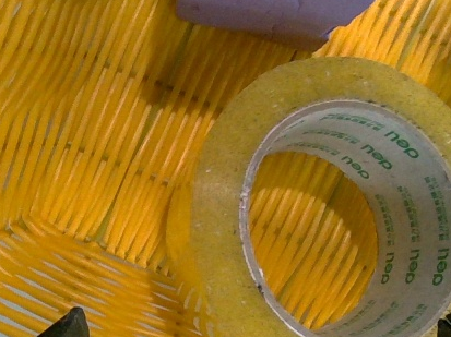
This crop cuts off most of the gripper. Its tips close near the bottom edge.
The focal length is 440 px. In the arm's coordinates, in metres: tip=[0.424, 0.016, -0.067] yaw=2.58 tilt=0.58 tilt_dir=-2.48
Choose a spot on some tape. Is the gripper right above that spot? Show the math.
Tape: pixel (352, 113)
Spot straight below the gripper: (232, 311)
Offset right in the picture ≈ 0.045 m
Offset up in the picture ≈ 0.064 m
Picture right, in the arm's axes = (cos(yaw), sin(yaw)) = (cos(2.58), sin(2.58)) = (-0.846, 0.533)
Picture up, in the arm's axes = (-sin(yaw), cos(yaw)) = (-0.533, -0.846)
Move = offset right · picture right + offset up · picture up = 0.045 · (-0.846, 0.533) + 0.064 · (-0.533, -0.846) = (-0.072, -0.030) m
Target = tip + move = (0.424, 0.016) + (-0.072, -0.030) = (0.352, -0.014) m
Distance to move = √((-0.072)² + (-0.030)²) = 0.078 m
Lined up (within 0.02 m)? 0.078 ≥ 0.02, so no
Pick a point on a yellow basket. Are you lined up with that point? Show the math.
Yellow basket: pixel (52, 104)
Spot straight below the gripper: (232, 311)
Offset right in the picture ≈ -0.057 m
Offset up in the picture ≈ 0.072 m
Picture right, in the arm's axes = (cos(yaw), sin(yaw)) = (cos(2.58), sin(2.58)) = (-0.846, 0.533)
Picture up, in the arm's axes = (-sin(yaw), cos(yaw)) = (-0.533, -0.846)
Move = offset right · picture right + offset up · picture up = -0.057 · (-0.846, 0.533) + 0.072 · (-0.533, -0.846) = (0.010, -0.091) m
Target = tip + move = (0.424, 0.016) + (0.010, -0.091) = (0.434, -0.075) m
Distance to move = √(0.010² + (-0.091)²) = 0.092 m
Lined up (within 0.02 m)? 0.092 ≥ 0.02, so no
